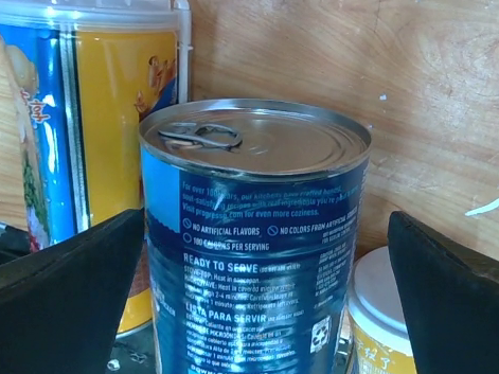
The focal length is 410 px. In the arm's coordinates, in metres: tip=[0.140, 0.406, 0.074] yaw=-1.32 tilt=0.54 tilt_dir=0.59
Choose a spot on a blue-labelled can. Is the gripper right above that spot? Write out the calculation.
Blue-labelled can: pixel (253, 257)
Where the gripper would land: (264, 223)
Error right in the image ≈ 0.002 m
Error up in the image ≈ 0.000 m
Image right, in the arm's axes = (cos(yaw), sin(yaw)) = (cos(-1.32), sin(-1.32)) = (0.248, -0.969)
Image up, in the arm's axes = (-sin(yaw), cos(yaw)) = (0.969, 0.248)
Move = error right * image right + error up * image up = 0.002 * (0.248, -0.969) + 0.000 * (0.969, 0.248) = (0.000, -0.002) m
Goal = tip + move = (0.140, 0.406) + (0.000, -0.002) = (0.140, 0.404) m
Length of the move = sqrt(0.000^2 + (-0.002)^2) = 0.002 m
Lined up (within 0.02 m)? 0.002 < 0.02, so yes
